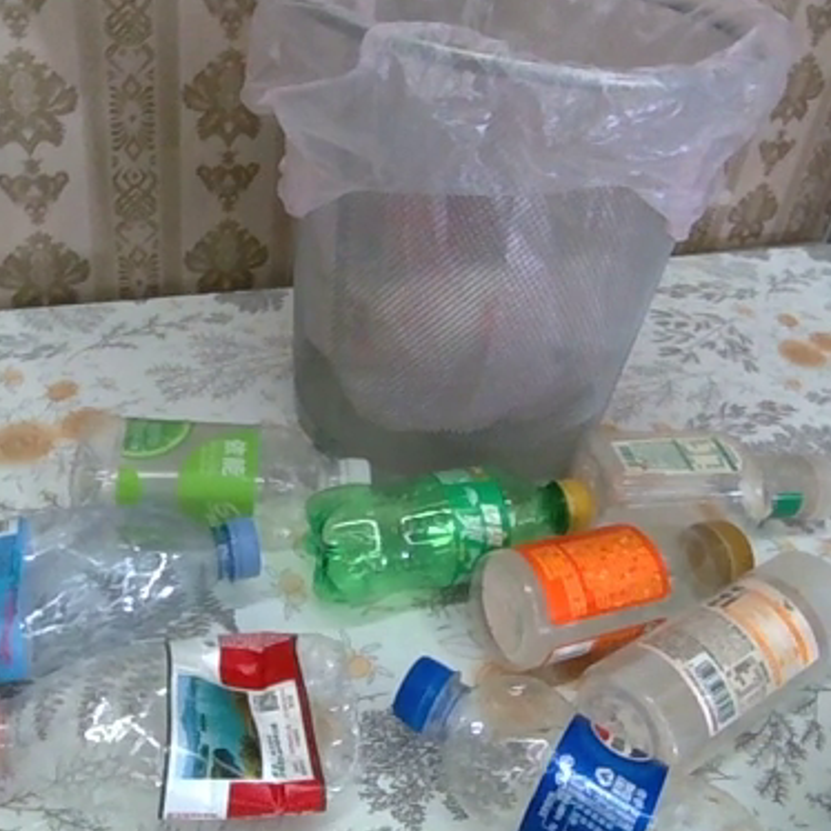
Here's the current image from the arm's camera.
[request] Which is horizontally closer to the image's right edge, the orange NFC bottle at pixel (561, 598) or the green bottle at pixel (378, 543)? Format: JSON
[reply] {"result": "the orange NFC bottle"}
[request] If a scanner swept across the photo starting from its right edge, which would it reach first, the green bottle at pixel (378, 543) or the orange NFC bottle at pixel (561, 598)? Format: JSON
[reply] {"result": "the orange NFC bottle"}
